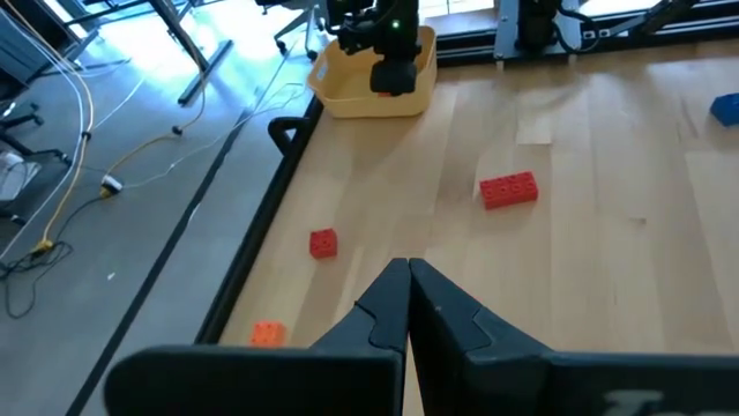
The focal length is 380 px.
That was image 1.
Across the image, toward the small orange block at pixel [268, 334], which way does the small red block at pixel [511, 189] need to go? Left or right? Left.
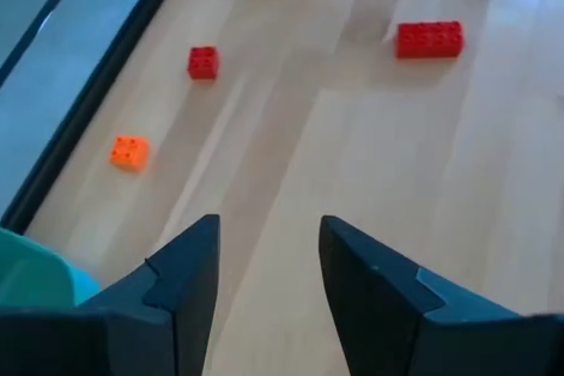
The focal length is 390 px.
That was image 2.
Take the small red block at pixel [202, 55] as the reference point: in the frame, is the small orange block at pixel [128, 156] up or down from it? Down.
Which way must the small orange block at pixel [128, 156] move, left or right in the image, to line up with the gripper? Right.
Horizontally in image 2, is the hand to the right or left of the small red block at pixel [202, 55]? Right.
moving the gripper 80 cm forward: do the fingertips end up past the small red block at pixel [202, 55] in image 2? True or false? True.
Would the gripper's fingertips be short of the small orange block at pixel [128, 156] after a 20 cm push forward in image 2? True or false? True.
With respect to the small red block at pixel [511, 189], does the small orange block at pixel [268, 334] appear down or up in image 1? Down.
